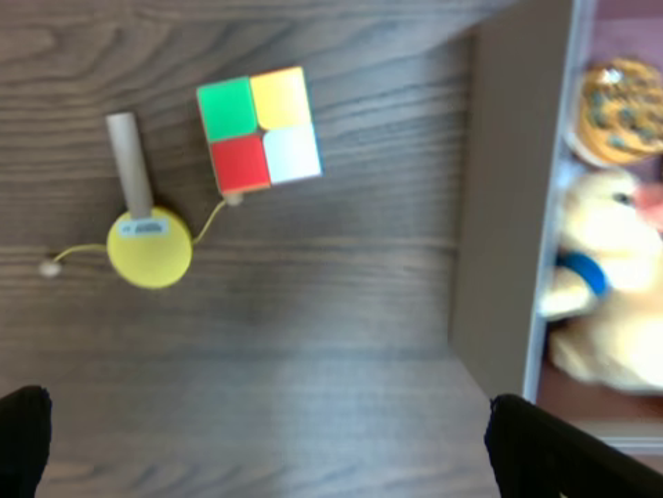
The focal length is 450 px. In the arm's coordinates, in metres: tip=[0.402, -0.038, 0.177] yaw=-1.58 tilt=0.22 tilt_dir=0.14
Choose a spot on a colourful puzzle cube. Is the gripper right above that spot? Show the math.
Colourful puzzle cube: at (253, 105)
Going straight down, the gripper lands at: (280, 236)
Offset right in the picture ≈ -0.013 m
Offset up in the picture ≈ 0.072 m
Picture right, in the arm's axes = (cos(yaw), sin(yaw)) = (cos(-1.58), sin(-1.58)) = (-0.009, -1.000)
Picture up, in the arm's axes = (-sin(yaw), cos(yaw)) = (1.000, -0.009)
Move = offset right × picture right + offset up × picture up = -0.013 × (-0.009, -1.000) + 0.072 × (1.000, -0.009) = (0.072, 0.012) m
New position = tip + move = (0.402, -0.038) + (0.072, 0.012) = (0.474, -0.026) m
Length of the move = √(0.072² + 0.012²) = 0.073 m
Lined up (within 0.02 m)? 0.073 ≥ 0.02, so no
